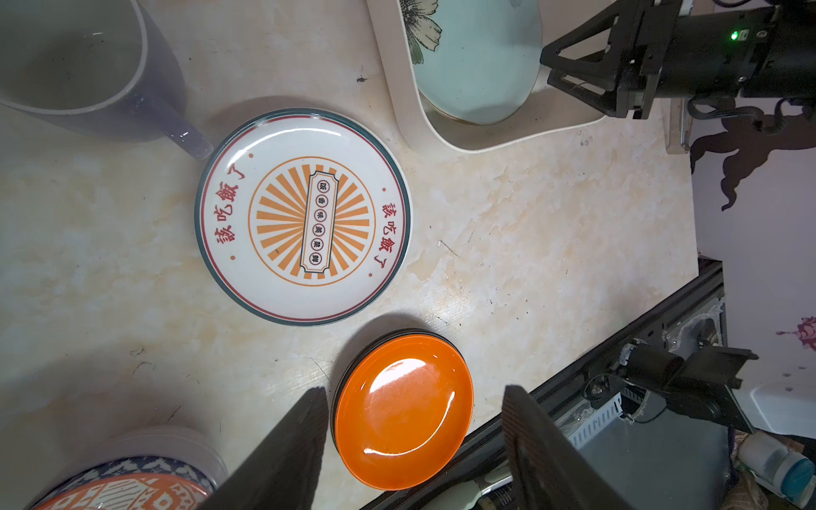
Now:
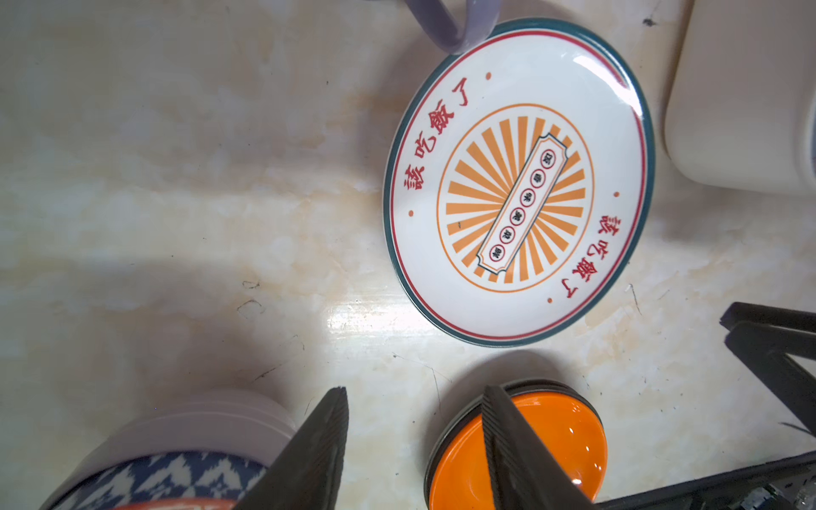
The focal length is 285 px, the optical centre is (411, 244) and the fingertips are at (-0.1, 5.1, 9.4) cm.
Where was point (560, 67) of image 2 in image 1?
[297, 133]
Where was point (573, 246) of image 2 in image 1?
[372, 232]
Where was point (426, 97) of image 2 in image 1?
[207, 185]
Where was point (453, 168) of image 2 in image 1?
[254, 217]
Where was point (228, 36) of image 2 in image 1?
[59, 197]
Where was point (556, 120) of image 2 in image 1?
[317, 161]
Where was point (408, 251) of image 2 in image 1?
[241, 284]
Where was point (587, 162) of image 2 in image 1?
[354, 177]
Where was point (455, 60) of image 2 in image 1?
[217, 157]
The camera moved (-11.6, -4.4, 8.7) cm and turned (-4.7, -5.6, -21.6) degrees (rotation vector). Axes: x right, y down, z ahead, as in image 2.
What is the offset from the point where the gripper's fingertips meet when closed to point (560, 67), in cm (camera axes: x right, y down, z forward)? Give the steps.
Same point in image 1: (297, 133)
Lens distortion: small
Without the rotation = (297, 133) rotated by (4.7, 5.6, 21.6) degrees = (377, 79)
Disparity in x = 377 - 560 = -183 px
Pixels from centre = 377 - 411 = -34 px
Depth = (focal length * move right - pixels from centre * move ahead) / disparity = (285 * (-11.6) - (-34) * 8.7) / (-183) = (-3306 - (-295.8)) / (-183) = -3010.2 / (-183) = 16.4 cm
Right of the camera: about 8.6 cm
Down from the camera: about -9.5 cm
From the fingertips = (right, down, depth) - fingertips = (8.6, -9.5, 16.4) - (-0.1, 5.1, 9.4) = (8.7, -14.6, 7.0) cm
Between the fingers? no
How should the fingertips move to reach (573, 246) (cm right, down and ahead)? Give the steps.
Same point in image 1: (372, 232)
Lens distortion: small
Without the rotation = (372, 232) rotated by (4.7, 5.6, 21.6) degrees = (411, 201)
Disparity in x = 411 - 573 = -162 px
Pixels from centre = 411 - 411 = 0 px
Depth = (focal length * move right - pixels from centre * move ahead) / disparity = (285 * (-11.6) - 0 * 8.7) / (-162) = (-3306 - 0) / (-162) = -3306 / (-162) = 20.4 cm
Right of the camera = (x - centre x) * depth / focal length = (573 - 411) * 20.4 / 285 = 11.6 cm
Down from the camera = (y - centre y) * depth / focal length = (246 - 244) * 20.4 / 285 = 0.1 cm
From the fingertips = (right, down, depth) - fingertips = (11.6, 0.1, 20.4) - (-0.1, 5.1, 9.4) = (11.7, -5.0, 11.0) cm
Between the fingers? no
